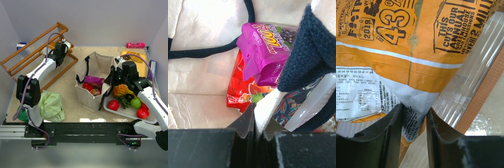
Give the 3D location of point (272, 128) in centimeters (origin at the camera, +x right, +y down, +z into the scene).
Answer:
(1.1, 2.5, 7.8)

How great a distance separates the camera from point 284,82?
2.60 inches

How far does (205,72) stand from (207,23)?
0.094 meters

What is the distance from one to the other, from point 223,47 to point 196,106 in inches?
4.87

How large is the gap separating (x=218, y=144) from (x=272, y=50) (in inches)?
7.02

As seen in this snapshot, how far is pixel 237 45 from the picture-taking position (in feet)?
0.907

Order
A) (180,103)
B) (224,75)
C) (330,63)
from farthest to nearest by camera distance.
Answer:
(224,75), (180,103), (330,63)

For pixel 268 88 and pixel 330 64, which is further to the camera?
pixel 268 88

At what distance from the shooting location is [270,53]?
0.626ft

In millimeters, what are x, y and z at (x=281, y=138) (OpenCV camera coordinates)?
(7, 13, 32)

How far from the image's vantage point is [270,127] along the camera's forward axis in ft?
0.262

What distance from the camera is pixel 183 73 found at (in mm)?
253

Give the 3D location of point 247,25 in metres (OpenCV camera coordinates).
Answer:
(-0.008, -0.102, 0.250)

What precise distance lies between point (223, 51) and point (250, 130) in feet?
0.766

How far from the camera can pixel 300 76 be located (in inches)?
2.54

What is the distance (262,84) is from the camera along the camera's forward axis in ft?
0.673

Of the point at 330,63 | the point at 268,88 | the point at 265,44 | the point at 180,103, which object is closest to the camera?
the point at 330,63

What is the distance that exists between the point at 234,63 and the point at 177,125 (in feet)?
0.561

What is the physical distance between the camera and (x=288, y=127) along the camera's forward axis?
0.238 metres

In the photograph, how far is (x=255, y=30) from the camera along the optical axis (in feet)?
0.749

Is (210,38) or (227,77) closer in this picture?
(210,38)

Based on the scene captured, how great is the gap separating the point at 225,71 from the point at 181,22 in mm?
130

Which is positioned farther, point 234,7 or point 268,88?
point 268,88
